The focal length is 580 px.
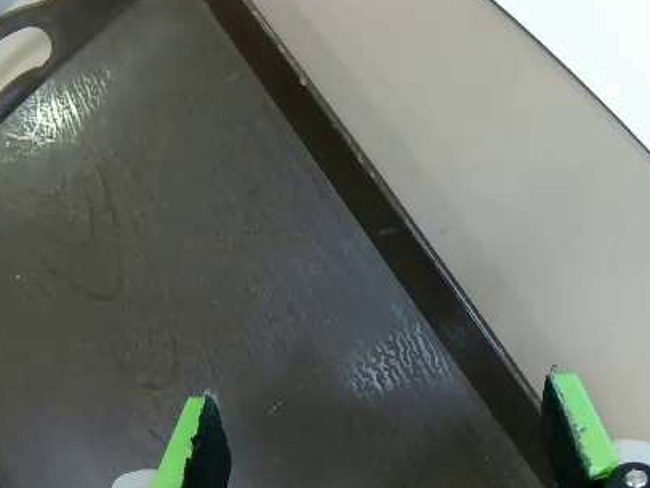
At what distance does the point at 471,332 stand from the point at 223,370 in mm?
110

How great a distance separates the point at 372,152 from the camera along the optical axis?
253 millimetres

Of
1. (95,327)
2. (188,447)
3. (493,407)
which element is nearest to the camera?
(188,447)

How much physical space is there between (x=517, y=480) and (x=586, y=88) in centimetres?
17.5

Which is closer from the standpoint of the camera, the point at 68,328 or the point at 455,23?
the point at 455,23

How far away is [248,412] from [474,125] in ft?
0.529

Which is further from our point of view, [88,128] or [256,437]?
[88,128]

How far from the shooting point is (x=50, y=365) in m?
0.273

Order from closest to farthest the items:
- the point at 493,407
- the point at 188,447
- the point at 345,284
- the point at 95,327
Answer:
1. the point at 188,447
2. the point at 493,407
3. the point at 345,284
4. the point at 95,327

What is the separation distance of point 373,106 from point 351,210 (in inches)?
1.96

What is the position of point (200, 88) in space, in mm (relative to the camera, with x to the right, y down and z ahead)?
(-61, -75, 270)

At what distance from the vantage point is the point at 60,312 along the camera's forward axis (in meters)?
0.275

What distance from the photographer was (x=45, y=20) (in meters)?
0.282

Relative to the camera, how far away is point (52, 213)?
0.924 feet

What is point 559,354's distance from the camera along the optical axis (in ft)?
0.748

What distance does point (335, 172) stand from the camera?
24.5 centimetres

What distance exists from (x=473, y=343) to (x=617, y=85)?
0.134 meters

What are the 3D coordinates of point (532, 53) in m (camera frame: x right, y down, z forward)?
(0.094, -0.087, 0.243)

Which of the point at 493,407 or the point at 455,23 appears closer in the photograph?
the point at 493,407

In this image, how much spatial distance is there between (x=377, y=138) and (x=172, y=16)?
128 millimetres

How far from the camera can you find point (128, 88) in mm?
280

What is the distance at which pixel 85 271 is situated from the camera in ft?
0.898

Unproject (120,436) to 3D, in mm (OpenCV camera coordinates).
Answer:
(-100, 94, 261)
